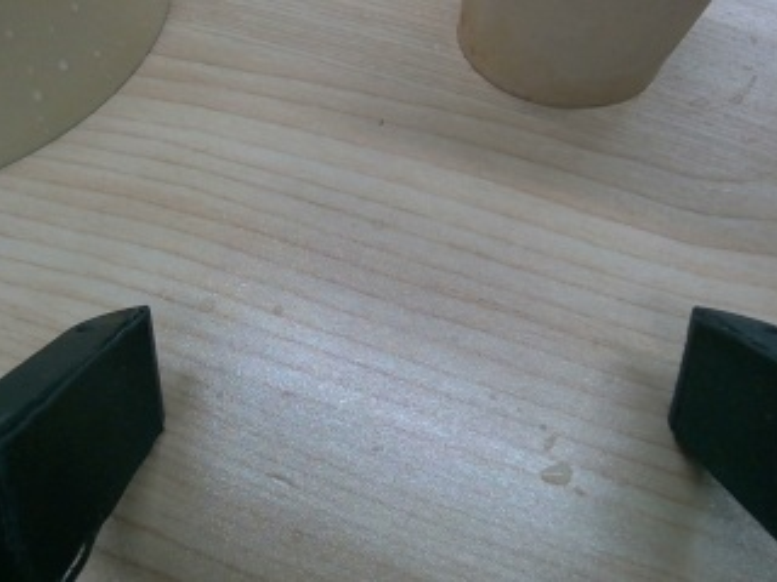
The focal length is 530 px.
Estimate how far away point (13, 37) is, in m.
0.11
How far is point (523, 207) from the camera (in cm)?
11.8
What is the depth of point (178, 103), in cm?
13.3
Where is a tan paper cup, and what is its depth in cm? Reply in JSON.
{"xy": [574, 54], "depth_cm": 11.7}
